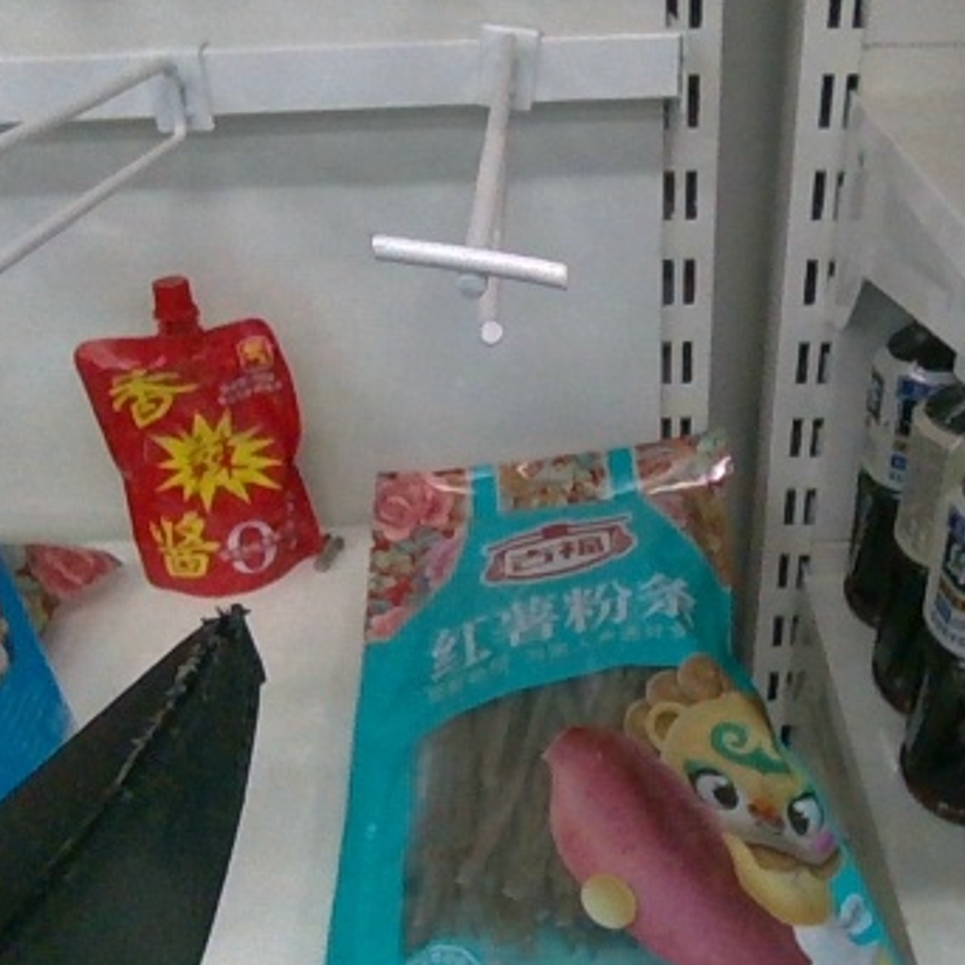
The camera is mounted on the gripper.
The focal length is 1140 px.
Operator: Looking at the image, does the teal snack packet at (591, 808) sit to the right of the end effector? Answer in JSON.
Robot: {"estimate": false}
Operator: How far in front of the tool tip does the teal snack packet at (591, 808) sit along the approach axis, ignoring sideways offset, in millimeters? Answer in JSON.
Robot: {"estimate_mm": 208}
